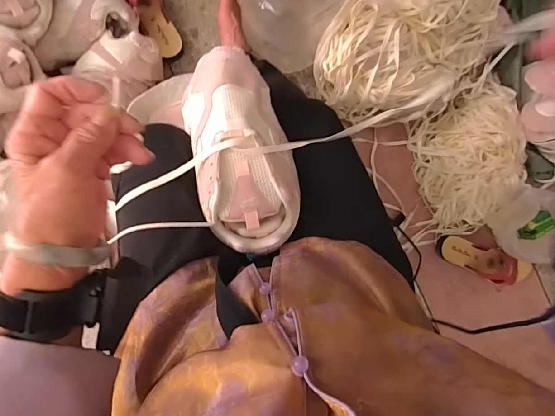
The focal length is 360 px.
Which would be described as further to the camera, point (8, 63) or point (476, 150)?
point (476, 150)

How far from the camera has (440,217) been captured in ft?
2.874

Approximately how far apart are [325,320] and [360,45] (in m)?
0.573

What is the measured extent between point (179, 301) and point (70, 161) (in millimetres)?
209

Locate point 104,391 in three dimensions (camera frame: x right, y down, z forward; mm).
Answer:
(-143, 153, 297)

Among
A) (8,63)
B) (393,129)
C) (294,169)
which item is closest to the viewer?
(294,169)

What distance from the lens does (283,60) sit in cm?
87.4

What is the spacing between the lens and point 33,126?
0.775 ft

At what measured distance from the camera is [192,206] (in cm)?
45.6

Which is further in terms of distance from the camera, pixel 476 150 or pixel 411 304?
pixel 476 150

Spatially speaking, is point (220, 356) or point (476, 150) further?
point (476, 150)

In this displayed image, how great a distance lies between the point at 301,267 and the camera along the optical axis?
0.379 meters

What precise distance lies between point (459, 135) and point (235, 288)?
0.688 m

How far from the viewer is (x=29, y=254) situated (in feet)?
0.771

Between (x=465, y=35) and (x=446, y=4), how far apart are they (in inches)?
5.06

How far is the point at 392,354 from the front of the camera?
0.831 feet

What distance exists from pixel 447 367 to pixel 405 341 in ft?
0.101

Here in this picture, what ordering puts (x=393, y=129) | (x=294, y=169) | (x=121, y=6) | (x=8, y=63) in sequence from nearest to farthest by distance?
(x=294, y=169), (x=8, y=63), (x=121, y=6), (x=393, y=129)

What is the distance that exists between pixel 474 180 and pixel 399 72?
0.994ft

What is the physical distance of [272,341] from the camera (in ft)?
0.818

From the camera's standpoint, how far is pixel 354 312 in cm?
27.8

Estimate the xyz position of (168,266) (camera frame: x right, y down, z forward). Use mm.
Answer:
(-127, 68, 415)

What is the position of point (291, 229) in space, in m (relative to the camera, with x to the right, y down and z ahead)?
(0.018, 0.029, 0.467)
